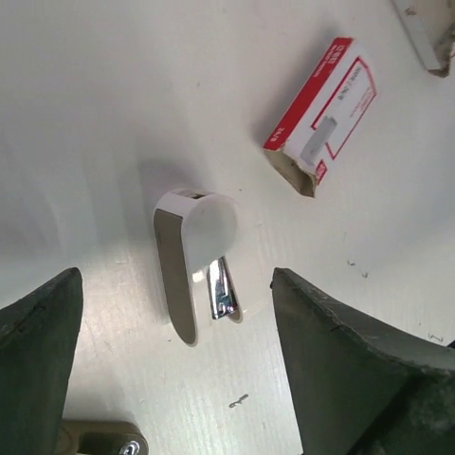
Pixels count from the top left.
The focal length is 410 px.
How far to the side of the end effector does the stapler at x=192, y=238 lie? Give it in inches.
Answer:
0.2 inches to the right.
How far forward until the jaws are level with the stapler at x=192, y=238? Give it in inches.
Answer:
0.7 inches.
